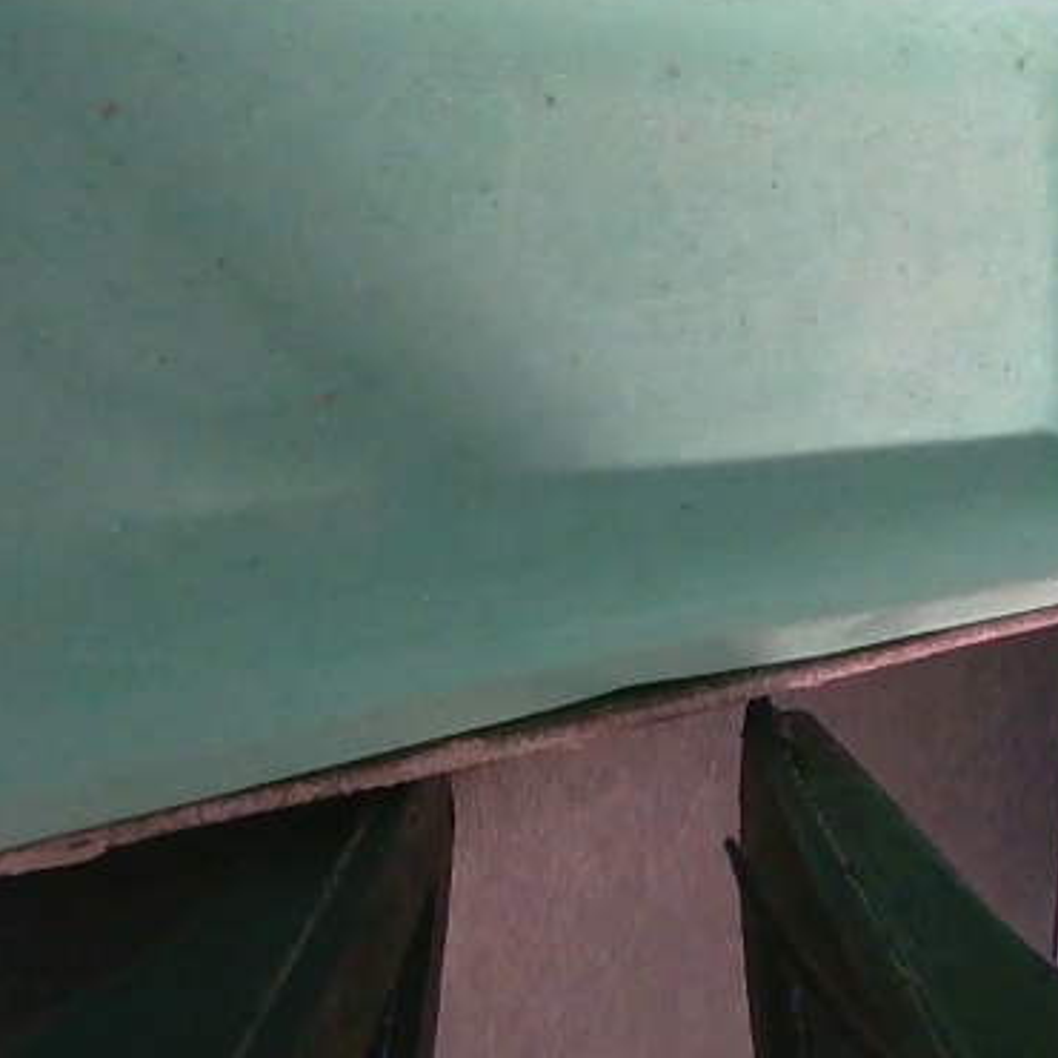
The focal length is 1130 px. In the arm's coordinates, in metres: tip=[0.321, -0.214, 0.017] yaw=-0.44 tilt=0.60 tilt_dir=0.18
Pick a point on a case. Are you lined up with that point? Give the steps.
Case: pixel (536, 201)
Going straight down, the gripper lands at: (545, 725)
Gap right in the picture ~ -0.003 m
Gap up in the picture ~ 0.048 m
Picture right, in the arm's axes = (cos(yaw), sin(yaw)) = (cos(-0.44), sin(-0.44)) = (0.905, -0.426)
Picture up, in the arm's axes = (-sin(yaw), cos(yaw)) = (0.426, 0.905)
Move = gap right * picture right + gap up * picture up = -0.003 * (0.905, -0.426) + 0.048 * (0.426, 0.905) = (0.018, 0.045) m
Target = tip + move = (0.321, -0.214) + (0.018, 0.045) = (0.339, -0.169) m
Distance to move = sqrt(0.018**2 + 0.045**2) = 0.048 m
Lined up (within 0.02 m)? 0.048 >= 0.02, so no
